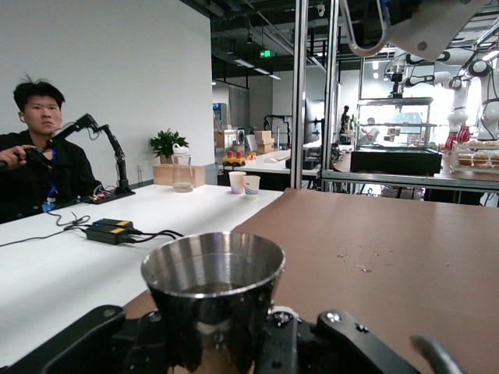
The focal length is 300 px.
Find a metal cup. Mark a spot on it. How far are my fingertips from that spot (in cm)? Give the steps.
Where the fingertips would meet: pixel (232, 304), depth ≈ 16.4 cm
Metal cup: pixel (212, 280), depth ≈ 12.6 cm
Forward = object depth - fingertip depth = 12.6 - 16.4 = -3.8 cm
Right of the fingertips ≈ -0.6 cm
Down from the fingertips ≈ -2.5 cm
Total distance = sqrt(forward^2 + right^2 + down^2) = sqrt((-3.8)^2 + (-0.6)^2 + (-2.5)^2) = 4.6 cm
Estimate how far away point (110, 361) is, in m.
0.096
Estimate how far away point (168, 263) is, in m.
0.118
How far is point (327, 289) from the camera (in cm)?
54.2
